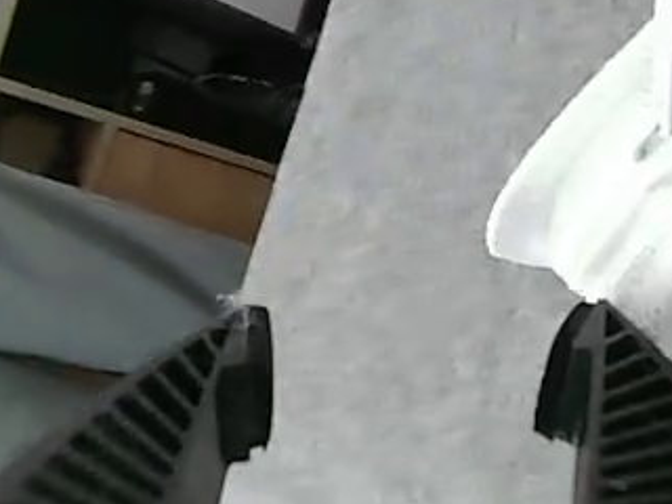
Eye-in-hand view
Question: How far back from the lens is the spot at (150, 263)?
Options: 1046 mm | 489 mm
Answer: 1046 mm

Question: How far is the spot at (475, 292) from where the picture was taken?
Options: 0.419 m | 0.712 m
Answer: 0.419 m

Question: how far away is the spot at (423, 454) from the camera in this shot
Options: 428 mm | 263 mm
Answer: 428 mm

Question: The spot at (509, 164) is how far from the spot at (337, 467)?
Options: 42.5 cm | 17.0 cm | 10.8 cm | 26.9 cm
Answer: 17.0 cm

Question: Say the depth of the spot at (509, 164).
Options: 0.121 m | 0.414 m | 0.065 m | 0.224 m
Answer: 0.414 m

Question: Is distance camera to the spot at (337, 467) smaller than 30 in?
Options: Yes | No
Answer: Yes

